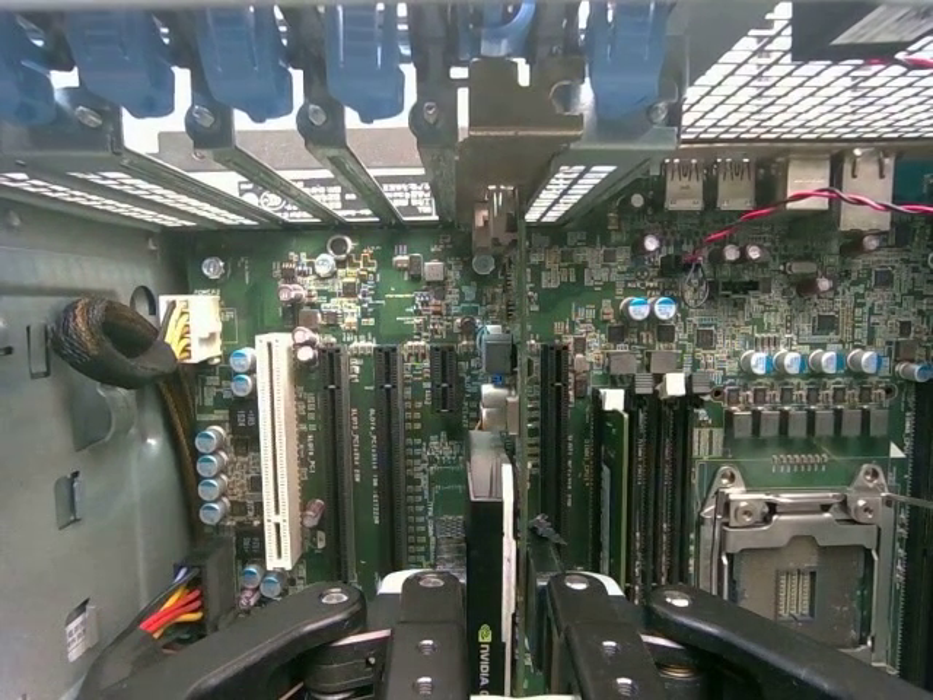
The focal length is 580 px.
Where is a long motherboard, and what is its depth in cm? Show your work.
Location: (707, 414)
Edges: (199, 370), (912, 435)
Span in the image = sqrt((912 - 199)**2 + (435 - 370)**2) = 716 px
True span ~ 27.3 cm
Depth = focal length * true span / span in the image = 580 * 27.3 / 716 = 22.1 cm
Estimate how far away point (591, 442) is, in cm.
21.7
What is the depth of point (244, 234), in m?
0.211
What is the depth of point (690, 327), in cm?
21.4
